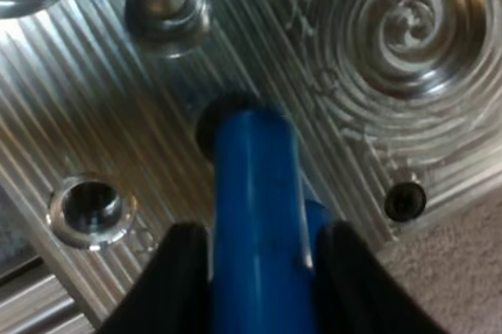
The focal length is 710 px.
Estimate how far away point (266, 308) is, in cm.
9.4
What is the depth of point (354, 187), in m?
0.17
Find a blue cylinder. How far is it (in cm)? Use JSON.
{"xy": [262, 283], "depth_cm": 9.8}
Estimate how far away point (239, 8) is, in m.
0.15
